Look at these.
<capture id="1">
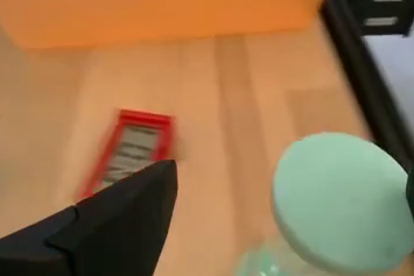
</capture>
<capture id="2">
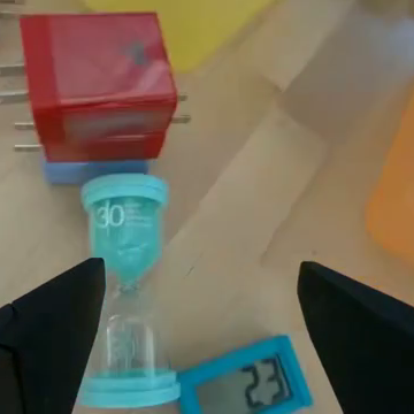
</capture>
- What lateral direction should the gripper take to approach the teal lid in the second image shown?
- left
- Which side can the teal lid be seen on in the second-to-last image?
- right
